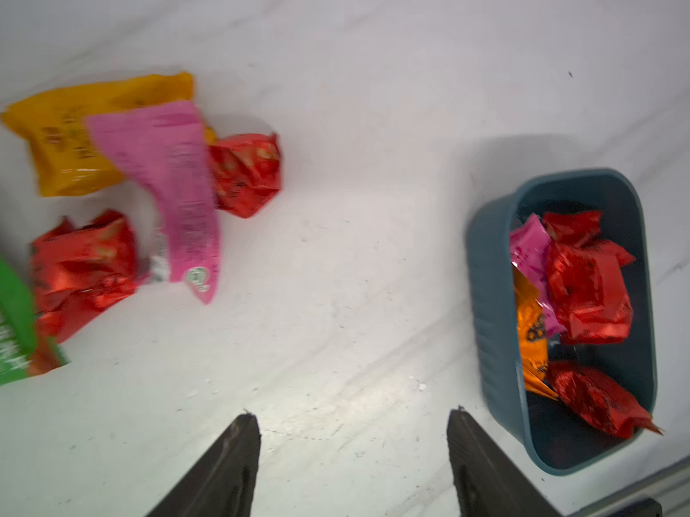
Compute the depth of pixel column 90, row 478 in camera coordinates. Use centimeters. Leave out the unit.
20.4
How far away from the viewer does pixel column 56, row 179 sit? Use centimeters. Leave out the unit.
17.2
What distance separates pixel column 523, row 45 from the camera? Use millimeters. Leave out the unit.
296
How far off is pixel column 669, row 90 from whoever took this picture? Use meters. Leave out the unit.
0.361
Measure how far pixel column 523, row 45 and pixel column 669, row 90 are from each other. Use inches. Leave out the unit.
8.9
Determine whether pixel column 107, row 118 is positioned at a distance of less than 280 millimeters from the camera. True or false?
True
